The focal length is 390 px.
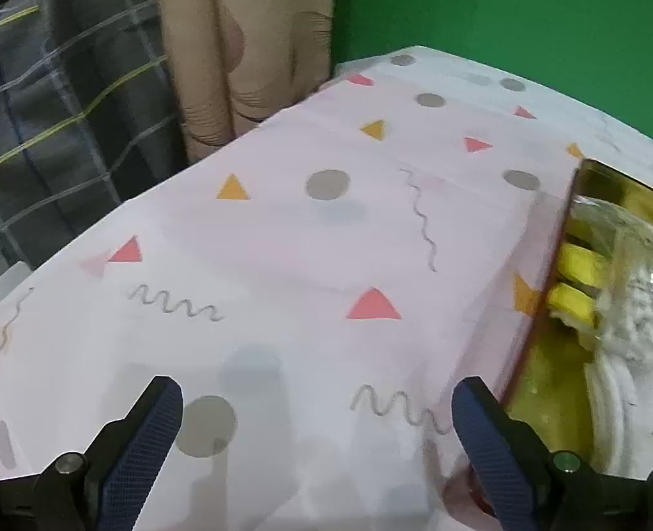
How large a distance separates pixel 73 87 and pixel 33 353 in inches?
17.36

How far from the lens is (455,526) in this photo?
0.137 metres

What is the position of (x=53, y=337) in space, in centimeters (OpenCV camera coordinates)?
(-17.5, 4.5, 20.7)

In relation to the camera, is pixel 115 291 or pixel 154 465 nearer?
pixel 154 465

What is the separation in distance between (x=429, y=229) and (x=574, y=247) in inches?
3.73

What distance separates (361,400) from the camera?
7.05 inches

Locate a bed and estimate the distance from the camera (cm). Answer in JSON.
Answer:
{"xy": [51, 96], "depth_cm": 43.1}

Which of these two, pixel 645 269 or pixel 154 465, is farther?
pixel 645 269

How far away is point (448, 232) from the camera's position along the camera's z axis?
9.69 inches

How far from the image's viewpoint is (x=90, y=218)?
1.880 ft

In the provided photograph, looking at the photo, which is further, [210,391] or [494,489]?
[210,391]

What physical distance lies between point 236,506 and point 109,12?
2.238 ft

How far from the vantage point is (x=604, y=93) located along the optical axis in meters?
0.346

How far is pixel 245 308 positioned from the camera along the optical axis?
0.716ft

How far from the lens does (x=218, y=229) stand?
0.854ft

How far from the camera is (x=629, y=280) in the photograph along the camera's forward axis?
142 mm

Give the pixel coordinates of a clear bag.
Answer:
(632, 250)

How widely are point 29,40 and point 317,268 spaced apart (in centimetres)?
55.6

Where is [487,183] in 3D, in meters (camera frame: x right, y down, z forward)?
(0.122, -0.063, 0.278)
